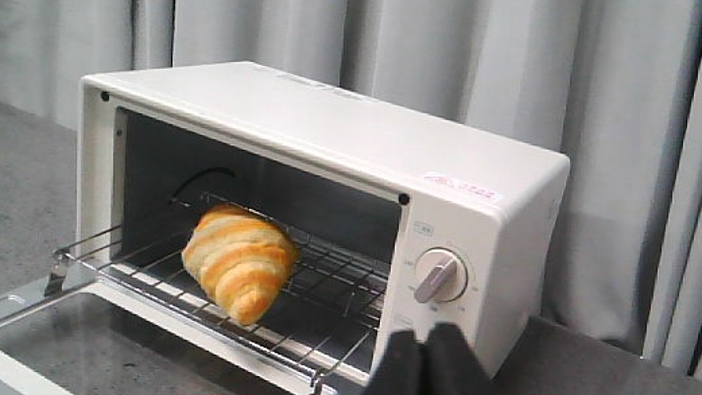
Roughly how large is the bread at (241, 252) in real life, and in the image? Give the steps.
Physical size ≈ 7.1 cm
Edge pixels: (211, 298), (263, 220)
Size in pixels = √((263 − 211)² + (298 − 220)²) = 94 px
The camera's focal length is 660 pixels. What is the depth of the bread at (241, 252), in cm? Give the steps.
Distance = focal length × physical size / size in pixels = 660 × 7.1 / 94 = 49.9 cm
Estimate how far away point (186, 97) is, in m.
0.53
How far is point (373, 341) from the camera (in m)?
0.56
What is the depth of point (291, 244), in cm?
53.2
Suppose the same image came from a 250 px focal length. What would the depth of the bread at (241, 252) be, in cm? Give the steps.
Distance = focal length × physical size / size in pixels = 250 × 7.1 / 94 = 18.9 cm
